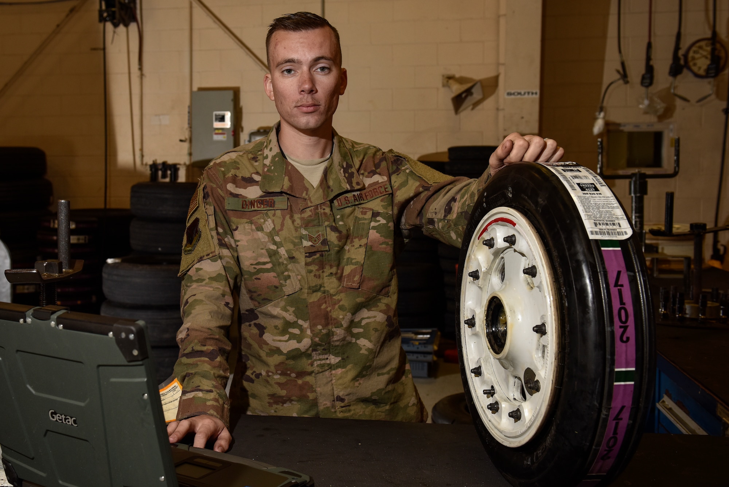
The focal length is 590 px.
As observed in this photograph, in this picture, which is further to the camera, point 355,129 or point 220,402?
point 355,129

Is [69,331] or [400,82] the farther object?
[400,82]

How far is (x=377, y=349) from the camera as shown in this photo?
151 cm

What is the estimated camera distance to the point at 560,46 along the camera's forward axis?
4.95m

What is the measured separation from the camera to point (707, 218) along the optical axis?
4.93m

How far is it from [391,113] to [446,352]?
225cm

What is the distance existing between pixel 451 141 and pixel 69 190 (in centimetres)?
356

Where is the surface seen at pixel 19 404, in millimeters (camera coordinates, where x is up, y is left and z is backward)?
(-201, 431, -738)

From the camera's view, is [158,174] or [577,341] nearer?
[577,341]

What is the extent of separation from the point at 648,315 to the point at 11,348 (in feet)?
2.57

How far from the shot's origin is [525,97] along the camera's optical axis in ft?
15.4

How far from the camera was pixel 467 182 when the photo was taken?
4.66 ft

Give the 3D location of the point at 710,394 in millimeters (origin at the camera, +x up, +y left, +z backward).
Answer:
(-319, -729, -1245)

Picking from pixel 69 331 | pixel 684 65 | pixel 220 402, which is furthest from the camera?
pixel 684 65

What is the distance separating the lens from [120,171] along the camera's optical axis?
5.49 m

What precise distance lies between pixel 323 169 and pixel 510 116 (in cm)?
351

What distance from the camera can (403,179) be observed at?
61.8 inches

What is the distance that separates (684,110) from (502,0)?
1.76 m

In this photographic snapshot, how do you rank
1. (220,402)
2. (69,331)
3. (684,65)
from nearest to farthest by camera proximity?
(69,331) → (220,402) → (684,65)

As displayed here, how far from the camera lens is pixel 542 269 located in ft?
2.56

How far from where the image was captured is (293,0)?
5.04 metres

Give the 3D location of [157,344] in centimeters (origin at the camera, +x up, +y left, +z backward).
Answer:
(-48, 98, -281)

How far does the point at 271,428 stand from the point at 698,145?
16.2 feet
